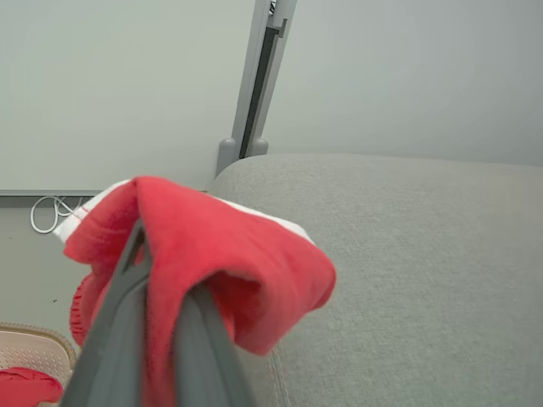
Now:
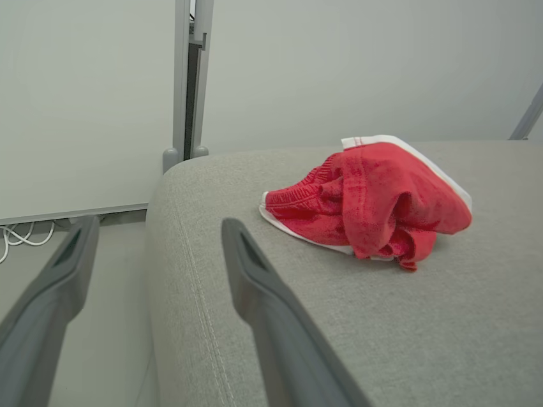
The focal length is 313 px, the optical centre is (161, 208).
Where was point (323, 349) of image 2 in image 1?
on the gripper
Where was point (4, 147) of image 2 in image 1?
[65, 121]
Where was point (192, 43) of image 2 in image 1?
[269, 28]
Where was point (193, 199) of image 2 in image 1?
[259, 203]
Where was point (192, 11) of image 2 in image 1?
out of view
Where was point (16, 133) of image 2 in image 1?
[78, 108]
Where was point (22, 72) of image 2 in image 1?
[90, 47]
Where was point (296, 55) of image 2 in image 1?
[381, 51]
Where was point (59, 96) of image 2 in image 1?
[124, 75]
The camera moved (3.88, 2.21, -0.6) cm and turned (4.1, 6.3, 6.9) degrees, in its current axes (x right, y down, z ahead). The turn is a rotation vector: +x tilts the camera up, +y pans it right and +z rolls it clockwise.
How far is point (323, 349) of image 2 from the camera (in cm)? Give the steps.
In image 1: it moves with the camera, so can't triangulate
Estimated depth ≈ 6.3 cm
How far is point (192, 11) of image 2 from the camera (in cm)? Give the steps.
In image 1: out of view, so can't triangulate
Estimated depth ≈ 63.0 cm
